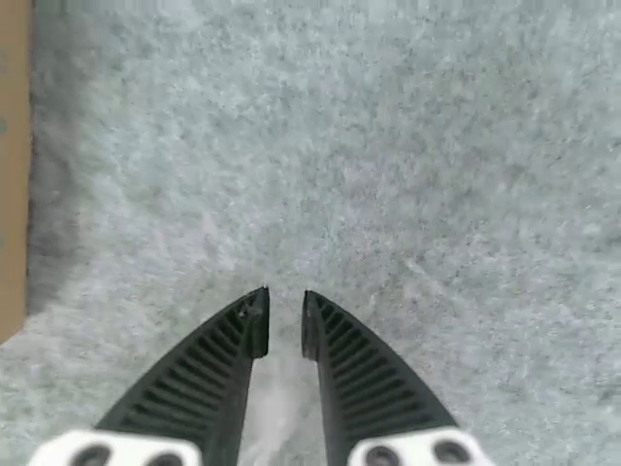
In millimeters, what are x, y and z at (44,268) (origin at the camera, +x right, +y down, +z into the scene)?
(-127, 16, 203)

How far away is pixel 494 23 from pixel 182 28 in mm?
142

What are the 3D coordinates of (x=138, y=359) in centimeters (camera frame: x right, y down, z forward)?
(-8.8, 6.1, 21.4)

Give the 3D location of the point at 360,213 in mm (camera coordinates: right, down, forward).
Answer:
(20, -10, 213)

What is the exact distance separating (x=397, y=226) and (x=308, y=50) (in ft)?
0.30

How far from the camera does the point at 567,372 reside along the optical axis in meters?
0.24

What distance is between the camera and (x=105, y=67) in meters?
0.19

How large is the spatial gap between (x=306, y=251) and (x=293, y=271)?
0.01 metres

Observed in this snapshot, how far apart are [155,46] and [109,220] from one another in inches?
3.18

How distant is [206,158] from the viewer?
20.2cm

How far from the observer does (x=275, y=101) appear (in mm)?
200

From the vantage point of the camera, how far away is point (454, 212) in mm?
218

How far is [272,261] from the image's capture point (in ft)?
0.70

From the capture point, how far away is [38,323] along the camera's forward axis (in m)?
0.21

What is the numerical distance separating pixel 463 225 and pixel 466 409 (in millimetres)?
100

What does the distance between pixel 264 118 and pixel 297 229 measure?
0.05 meters

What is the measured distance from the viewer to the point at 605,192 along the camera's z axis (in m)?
0.23

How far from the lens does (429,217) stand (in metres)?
0.22
